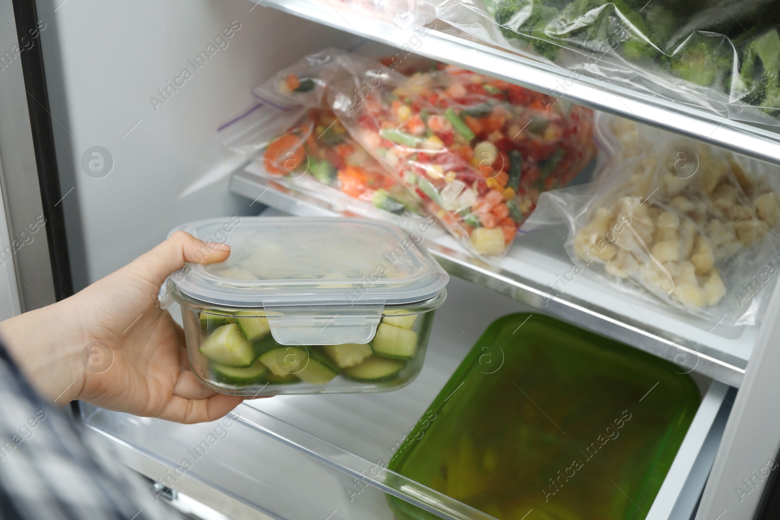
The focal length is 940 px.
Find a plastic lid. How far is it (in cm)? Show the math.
Location: (313, 273)
Edge pixels: (175, 273), (446, 280)
Size in pixels = sqrt((446 - 175)^2 + (280 - 273)^2) = 271 px
True size ≈ 17.0 cm
Depth = focal length * true size / size in pixels = 940 * 17.0 / 271 = 59.0 cm
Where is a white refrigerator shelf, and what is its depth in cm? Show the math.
Location: (565, 304)
Edge pixels: (234, 175), (745, 358)
Size in pixels = sqrt((745 - 234)^2 + (358 - 175)^2) = 543 px
True size ≈ 37.3 cm
Depth = focal length * true size / size in pixels = 940 * 37.3 / 543 = 64.6 cm
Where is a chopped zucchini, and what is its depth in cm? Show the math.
Location: (375, 370)
Edge pixels: (344, 374), (405, 366)
Size in pixels = sqrt((405 - 344)^2 + (374 - 366)^2) = 62 px
True size ≈ 3.9 cm
Depth = focal length * true size / size in pixels = 940 * 3.9 / 62 = 59.1 cm
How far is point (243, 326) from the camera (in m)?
0.568
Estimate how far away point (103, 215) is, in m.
0.658
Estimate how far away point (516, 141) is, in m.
0.726
